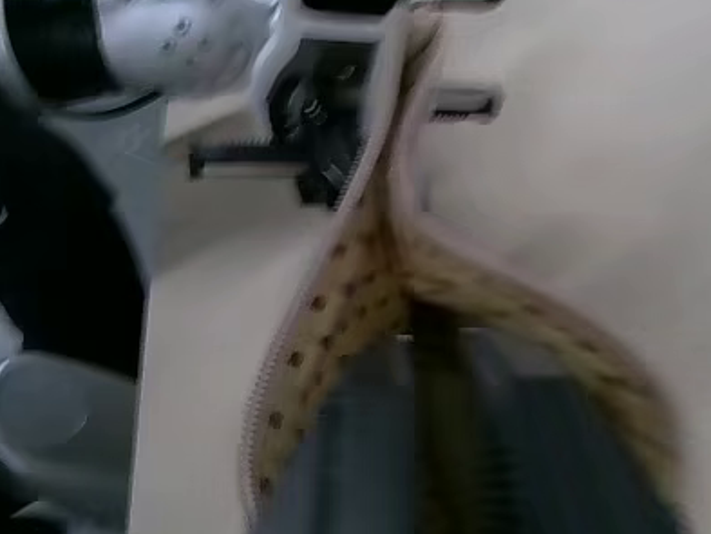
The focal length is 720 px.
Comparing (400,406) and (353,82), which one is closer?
(400,406)

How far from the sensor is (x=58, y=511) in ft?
1.451

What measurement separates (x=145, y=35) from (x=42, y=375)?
0.246 meters

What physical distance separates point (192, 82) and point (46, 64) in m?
0.065

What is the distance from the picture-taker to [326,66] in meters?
0.282

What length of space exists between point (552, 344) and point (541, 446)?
0.087 ft

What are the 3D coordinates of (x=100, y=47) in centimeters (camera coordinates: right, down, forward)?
(-11.6, -10.0, 33.7)

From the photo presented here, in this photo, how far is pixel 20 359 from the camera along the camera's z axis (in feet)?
1.546

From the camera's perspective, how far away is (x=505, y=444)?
0.067 meters

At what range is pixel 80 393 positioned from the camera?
0.476m

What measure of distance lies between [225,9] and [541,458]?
30.7cm

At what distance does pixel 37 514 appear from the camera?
0.429 m

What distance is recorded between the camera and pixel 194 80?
0.345 m

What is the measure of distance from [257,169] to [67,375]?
273 mm

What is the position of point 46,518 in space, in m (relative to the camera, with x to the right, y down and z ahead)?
(-0.184, 0.151, 0.431)

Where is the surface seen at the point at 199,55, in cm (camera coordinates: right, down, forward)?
(-7.0, -9.6, 33.4)

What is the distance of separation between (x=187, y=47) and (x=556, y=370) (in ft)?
0.965

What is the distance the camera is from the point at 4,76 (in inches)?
13.39

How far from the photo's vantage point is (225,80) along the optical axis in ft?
1.145
